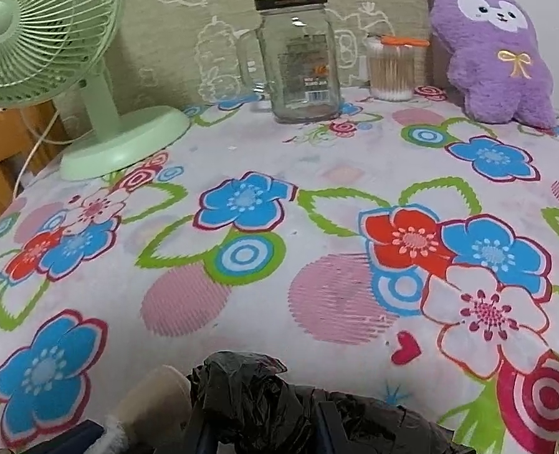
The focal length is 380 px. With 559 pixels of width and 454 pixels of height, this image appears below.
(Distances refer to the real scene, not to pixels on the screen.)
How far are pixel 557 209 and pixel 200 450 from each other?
28.2cm

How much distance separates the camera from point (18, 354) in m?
0.191

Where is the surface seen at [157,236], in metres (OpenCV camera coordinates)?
(-0.085, 0.005, 0.263)

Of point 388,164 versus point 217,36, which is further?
point 217,36

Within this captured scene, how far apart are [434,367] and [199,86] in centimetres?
48.6

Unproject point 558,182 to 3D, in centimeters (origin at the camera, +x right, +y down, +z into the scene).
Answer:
(23.4, -5.3, 26.3)

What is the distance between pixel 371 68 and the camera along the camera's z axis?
436 mm

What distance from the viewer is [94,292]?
0.226m

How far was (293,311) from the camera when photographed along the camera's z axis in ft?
0.614

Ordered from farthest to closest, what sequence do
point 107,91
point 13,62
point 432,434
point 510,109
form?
1. point 107,91
2. point 510,109
3. point 13,62
4. point 432,434

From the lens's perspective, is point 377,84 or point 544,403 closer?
point 544,403

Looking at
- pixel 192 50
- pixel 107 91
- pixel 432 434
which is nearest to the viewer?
pixel 432 434

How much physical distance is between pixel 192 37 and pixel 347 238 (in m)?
0.398

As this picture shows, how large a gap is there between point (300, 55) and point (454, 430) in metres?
0.344

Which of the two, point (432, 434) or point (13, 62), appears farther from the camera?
point (13, 62)

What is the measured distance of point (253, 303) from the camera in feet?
0.642

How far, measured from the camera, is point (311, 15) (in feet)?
1.116

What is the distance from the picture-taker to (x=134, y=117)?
0.464m

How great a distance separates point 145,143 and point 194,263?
0.228 m

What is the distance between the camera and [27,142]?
507mm

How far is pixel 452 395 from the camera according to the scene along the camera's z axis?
137mm

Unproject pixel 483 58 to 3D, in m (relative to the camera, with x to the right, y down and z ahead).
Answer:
(0.217, -0.197, 0.349)

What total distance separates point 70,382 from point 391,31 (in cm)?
52.4
